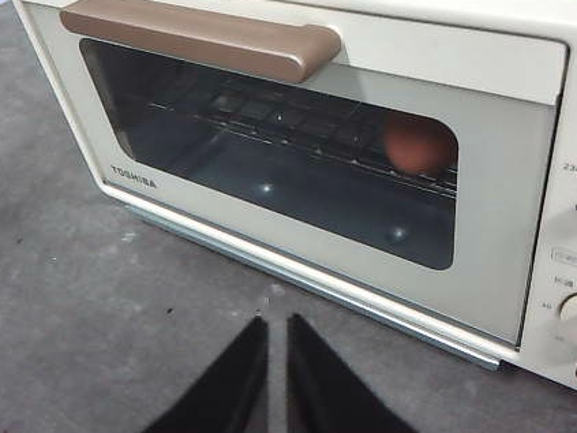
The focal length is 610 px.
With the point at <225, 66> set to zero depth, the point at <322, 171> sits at 0.190 meters.
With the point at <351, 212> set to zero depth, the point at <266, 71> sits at -0.172 meters.
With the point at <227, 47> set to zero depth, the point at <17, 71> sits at 0.417 meters.
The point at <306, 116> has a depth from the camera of 0.435 meters.
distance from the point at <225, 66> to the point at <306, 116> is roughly 0.199 meters
